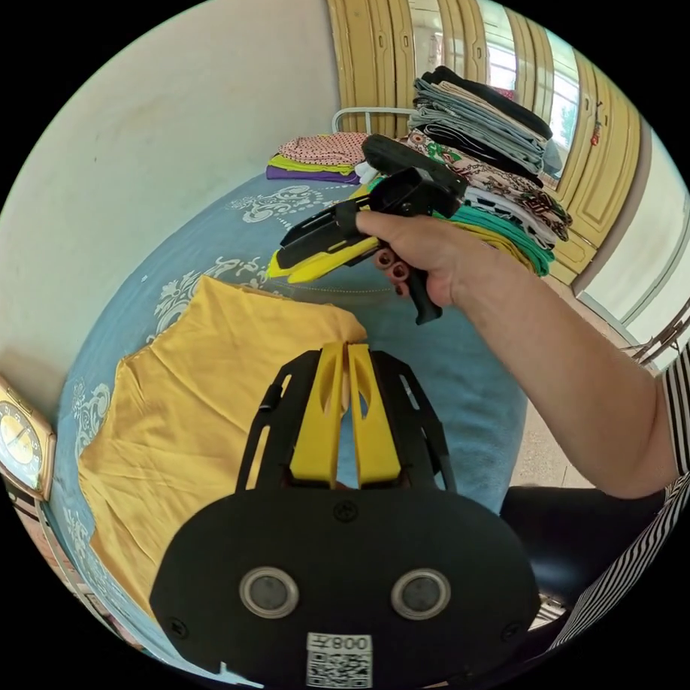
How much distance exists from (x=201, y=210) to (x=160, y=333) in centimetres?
65.5

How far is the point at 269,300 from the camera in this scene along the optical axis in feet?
0.95

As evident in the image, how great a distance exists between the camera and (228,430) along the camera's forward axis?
0.23 m

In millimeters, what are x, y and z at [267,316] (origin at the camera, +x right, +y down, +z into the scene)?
(-110, -42, 291)

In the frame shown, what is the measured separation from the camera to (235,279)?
1.210ft

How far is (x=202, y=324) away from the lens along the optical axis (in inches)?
11.96

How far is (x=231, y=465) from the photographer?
19.7 cm

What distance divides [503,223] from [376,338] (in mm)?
328

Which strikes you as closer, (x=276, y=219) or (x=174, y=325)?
(x=174, y=325)

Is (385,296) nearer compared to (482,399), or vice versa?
(482,399)

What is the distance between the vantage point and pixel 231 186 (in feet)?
2.27

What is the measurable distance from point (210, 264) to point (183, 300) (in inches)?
4.15

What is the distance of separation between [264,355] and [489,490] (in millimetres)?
321

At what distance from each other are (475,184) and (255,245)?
45.1cm

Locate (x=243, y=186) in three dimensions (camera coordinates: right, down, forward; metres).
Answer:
(-0.426, -0.673, 0.692)

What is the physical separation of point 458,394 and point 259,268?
0.40m

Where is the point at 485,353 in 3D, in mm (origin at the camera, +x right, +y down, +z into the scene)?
(192, 10, 252)

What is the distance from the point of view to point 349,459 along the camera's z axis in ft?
0.66

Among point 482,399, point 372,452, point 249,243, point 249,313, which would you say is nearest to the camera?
point 372,452

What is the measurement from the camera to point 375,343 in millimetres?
274

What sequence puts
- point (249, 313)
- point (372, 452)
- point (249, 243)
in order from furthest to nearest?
1. point (249, 243)
2. point (249, 313)
3. point (372, 452)

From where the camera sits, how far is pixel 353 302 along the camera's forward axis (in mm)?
317

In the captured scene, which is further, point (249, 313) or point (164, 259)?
point (164, 259)
